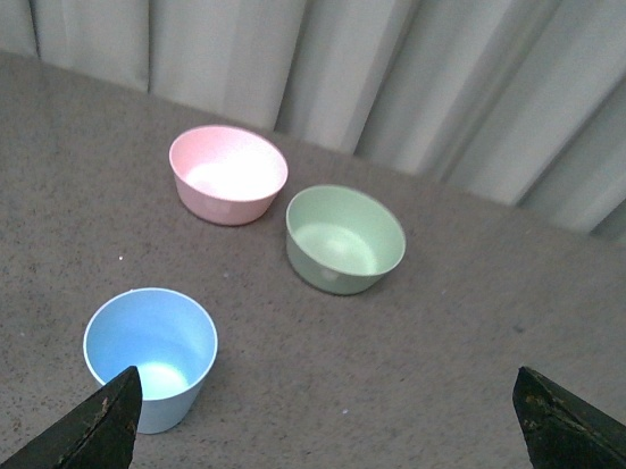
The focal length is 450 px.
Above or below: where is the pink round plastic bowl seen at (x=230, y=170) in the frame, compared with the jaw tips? In the frame, the pink round plastic bowl seen at (x=230, y=170) is above the jaw tips.
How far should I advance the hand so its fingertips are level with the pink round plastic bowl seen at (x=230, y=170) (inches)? 16.7 in ahead.
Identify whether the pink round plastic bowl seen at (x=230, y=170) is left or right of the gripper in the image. The pink round plastic bowl seen at (x=230, y=170)? left.
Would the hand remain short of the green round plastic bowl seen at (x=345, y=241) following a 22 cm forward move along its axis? yes
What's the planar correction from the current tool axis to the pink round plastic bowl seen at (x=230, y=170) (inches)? The gripper should go 2.7 in left and 3.2 in down.
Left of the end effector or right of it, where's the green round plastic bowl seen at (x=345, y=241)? Right, I think.
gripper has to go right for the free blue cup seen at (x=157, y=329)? no
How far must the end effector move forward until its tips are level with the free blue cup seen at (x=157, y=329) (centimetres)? I'd say 17.8 cm.
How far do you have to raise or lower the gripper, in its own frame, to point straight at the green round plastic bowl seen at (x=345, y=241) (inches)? Shift 5.4 in down.
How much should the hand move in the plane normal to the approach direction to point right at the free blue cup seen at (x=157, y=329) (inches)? The sideways and vertical offset from the gripper's axis to the free blue cup seen at (x=157, y=329) is 3.8 in left and 4.7 in down.
